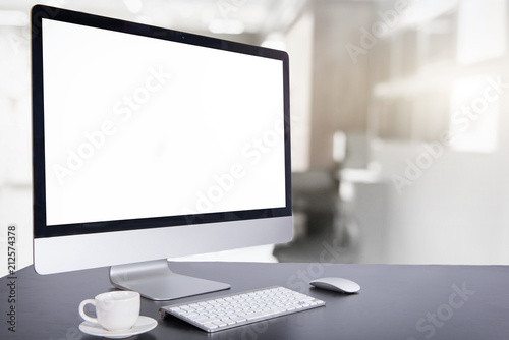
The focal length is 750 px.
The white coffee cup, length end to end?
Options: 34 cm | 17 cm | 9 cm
9 cm
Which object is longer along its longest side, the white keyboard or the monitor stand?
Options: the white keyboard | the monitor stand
the white keyboard
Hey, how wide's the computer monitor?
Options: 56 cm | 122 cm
56 cm
